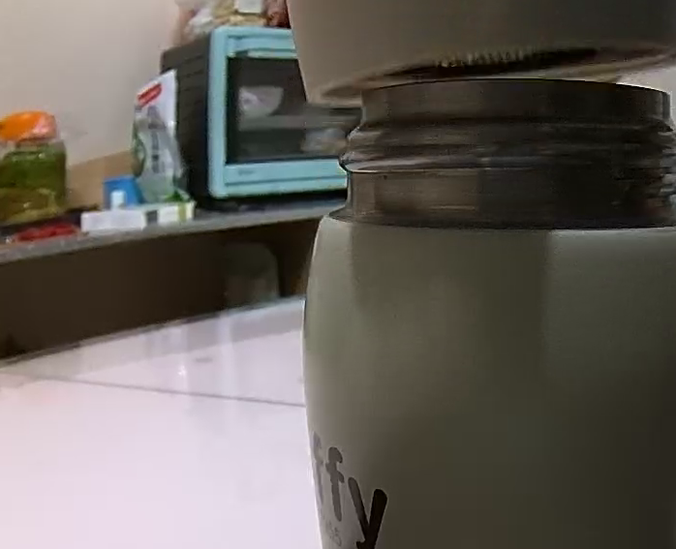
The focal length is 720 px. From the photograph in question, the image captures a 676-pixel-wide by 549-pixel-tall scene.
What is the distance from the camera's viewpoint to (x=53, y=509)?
1.074ft

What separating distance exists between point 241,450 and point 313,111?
1.024 meters

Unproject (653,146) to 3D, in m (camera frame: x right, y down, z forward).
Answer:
(0.036, -0.016, 0.078)

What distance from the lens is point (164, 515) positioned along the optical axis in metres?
0.320

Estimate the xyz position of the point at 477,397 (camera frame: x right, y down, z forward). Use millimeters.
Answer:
(15, 14, 79)

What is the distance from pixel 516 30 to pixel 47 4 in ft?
4.591

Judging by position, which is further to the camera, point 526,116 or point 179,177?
point 179,177

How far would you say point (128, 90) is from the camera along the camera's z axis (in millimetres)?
1361

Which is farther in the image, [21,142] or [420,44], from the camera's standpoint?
[21,142]

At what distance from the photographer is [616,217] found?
0.078m

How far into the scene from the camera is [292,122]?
1313 mm

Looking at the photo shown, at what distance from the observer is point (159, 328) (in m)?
0.670

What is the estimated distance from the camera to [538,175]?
0.077m

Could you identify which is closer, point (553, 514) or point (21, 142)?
point (553, 514)

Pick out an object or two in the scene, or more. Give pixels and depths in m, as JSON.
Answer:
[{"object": "grey-beige bottle", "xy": [516, 448], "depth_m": 0.079}, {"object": "cap", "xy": [488, 3], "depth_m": 0.078}]

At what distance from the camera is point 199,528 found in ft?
1.007

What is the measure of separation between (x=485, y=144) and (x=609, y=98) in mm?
15

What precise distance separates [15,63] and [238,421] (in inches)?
42.60
